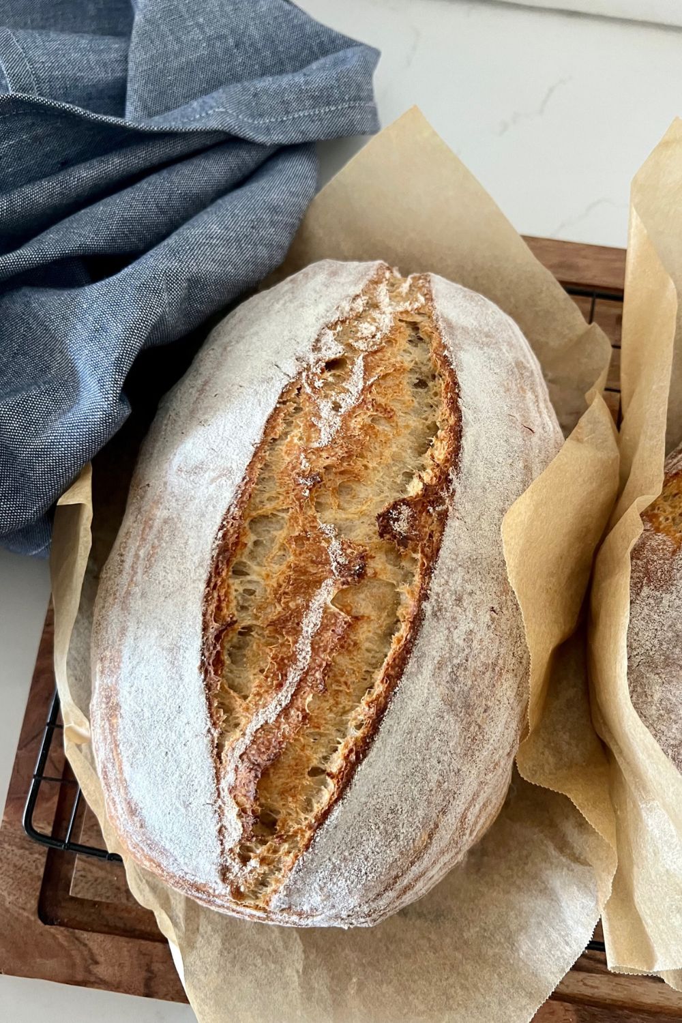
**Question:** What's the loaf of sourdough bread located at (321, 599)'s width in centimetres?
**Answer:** 15.4

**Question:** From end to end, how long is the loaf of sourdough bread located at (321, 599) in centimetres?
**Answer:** 24.5

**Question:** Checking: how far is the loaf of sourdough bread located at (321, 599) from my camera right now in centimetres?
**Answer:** 48.4

